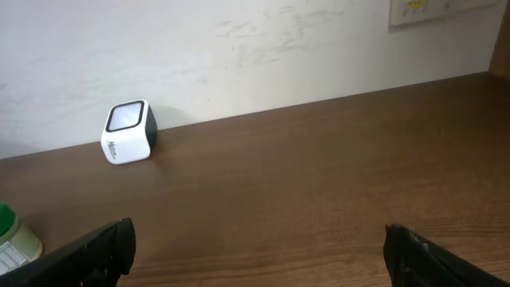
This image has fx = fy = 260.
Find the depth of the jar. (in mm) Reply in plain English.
The distance between the lens and the jar is 311 millimetres.

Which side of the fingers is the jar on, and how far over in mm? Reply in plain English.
Lining my fingers up with the jar takes a sideways move of 283 millimetres left.

